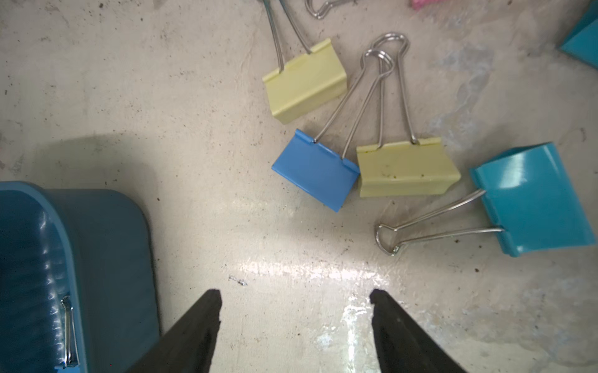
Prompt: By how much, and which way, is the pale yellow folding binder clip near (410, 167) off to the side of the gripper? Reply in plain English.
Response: Around 6.6 centimeters right.

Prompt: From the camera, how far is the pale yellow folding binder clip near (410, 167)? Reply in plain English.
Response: It's roughly 12.2 centimeters from the lens.

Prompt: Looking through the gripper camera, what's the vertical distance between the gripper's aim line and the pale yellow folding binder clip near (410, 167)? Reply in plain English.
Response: Roughly 4.2 centimeters up.

